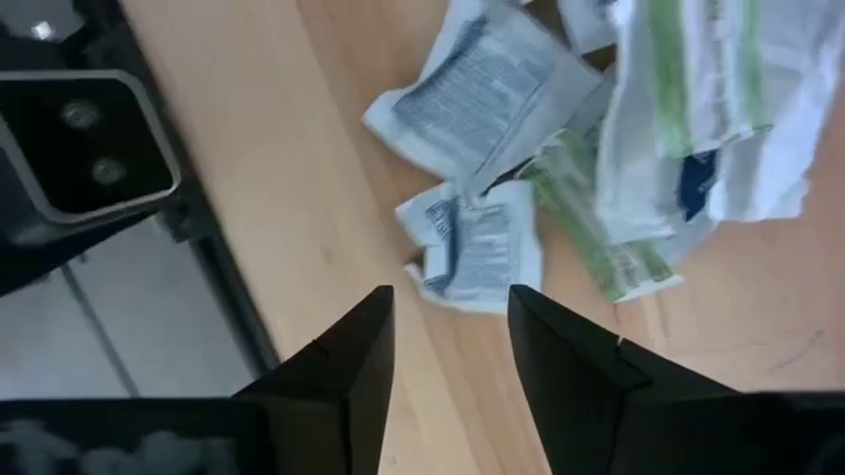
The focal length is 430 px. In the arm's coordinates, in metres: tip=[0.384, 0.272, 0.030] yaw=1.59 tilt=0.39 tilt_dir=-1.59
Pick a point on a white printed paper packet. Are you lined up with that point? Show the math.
White printed paper packet: at (473, 231)
Where the gripper would land: (487, 265)
Offset right in the image ≈ -0.005 m
Offset up in the image ≈ 0.011 m
Image right, in the arm's axes = (cos(yaw), sin(yaw)) = (cos(1.59), sin(1.59)) = (-0.019, 1.000)
Image up, in the arm's axes = (-sin(yaw), cos(yaw)) = (-1.000, -0.019)
Move = offset right × image right + offset up × image up = -0.005 × (-0.019, 1.000) + 0.011 × (-1.000, -0.019) = (-0.011, -0.005) m
Target = tip + move = (0.384, 0.272) + (-0.011, -0.005) = (0.373, 0.267) m
Distance to move = √((-0.011)² + (-0.005)²) = 0.012 m
Lined up (within 0.02 m)? 0.012 < 0.02, so yes
